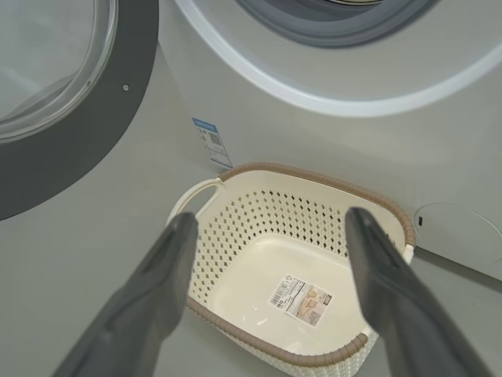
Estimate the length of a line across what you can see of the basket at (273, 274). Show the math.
Real size ≈ 23.5 cm
Opposite edges: (242, 348), (317, 174)
Size in pixels = sqrt((317 - 242)^2 + (348 - 174)^2) = 189 px
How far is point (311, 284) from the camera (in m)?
0.531
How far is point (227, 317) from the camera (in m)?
0.523
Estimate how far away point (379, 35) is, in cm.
36.1
